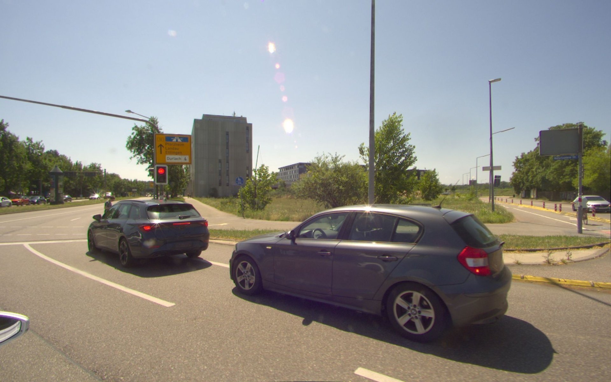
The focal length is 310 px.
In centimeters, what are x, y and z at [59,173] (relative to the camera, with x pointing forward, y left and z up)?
(4281, 3378, 308)

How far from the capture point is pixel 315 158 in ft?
63.3

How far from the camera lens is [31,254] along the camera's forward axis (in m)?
8.43

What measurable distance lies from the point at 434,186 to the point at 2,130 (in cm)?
6690

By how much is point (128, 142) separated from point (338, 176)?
95.4ft

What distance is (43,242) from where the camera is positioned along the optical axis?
10.9 meters

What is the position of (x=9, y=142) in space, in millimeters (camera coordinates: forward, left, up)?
(47818, 45380, 8049)

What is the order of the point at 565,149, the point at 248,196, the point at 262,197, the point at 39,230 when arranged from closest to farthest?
the point at 565,149, the point at 39,230, the point at 262,197, the point at 248,196

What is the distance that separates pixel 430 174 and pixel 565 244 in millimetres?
40752

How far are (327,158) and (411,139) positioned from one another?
5.15 m

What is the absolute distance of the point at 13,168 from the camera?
55.1m

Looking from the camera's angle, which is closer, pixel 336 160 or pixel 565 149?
pixel 565 149

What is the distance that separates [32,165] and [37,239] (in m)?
63.0

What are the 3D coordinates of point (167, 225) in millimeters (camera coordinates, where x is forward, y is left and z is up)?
(6617, 2925, -591)

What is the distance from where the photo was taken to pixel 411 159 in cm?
1794

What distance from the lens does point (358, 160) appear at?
19.0 metres

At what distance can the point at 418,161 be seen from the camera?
17.9 meters

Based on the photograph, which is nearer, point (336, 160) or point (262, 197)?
point (336, 160)

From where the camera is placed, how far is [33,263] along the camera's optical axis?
24.0ft

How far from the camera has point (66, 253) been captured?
339 inches

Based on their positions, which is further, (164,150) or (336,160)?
(336,160)

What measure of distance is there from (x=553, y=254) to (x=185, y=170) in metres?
41.6

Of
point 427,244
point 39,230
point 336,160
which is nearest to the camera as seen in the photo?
point 427,244
